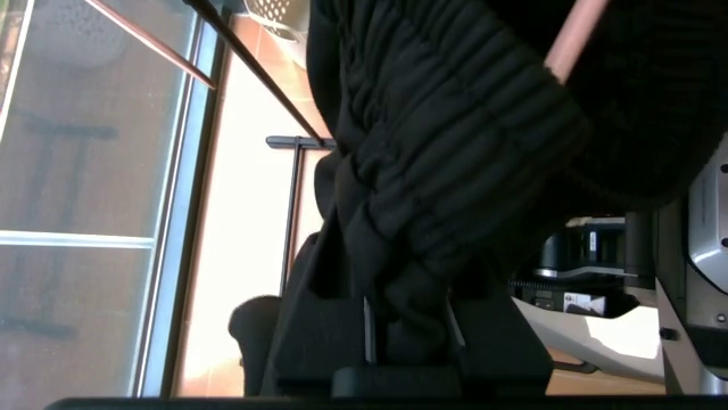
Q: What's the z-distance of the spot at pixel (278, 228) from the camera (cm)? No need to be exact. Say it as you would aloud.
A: one hundred thirty-five centimetres
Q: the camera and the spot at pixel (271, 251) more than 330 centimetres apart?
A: no
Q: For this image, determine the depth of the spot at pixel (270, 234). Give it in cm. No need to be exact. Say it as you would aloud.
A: one hundred thirty-five centimetres
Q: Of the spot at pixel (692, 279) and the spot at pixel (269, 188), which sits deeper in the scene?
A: the spot at pixel (269, 188)
